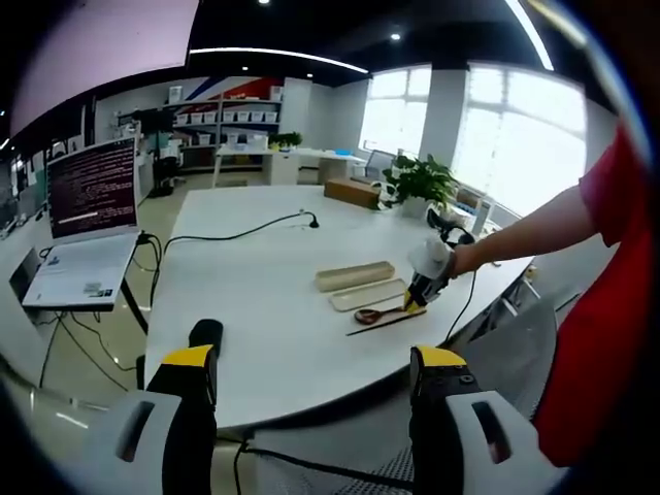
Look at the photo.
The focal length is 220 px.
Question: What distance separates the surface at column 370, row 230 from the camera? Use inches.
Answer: Roughly 35.2 inches

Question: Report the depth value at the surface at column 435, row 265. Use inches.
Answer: Roughly 14.1 inches

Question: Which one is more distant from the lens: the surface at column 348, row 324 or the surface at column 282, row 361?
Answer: The surface at column 348, row 324

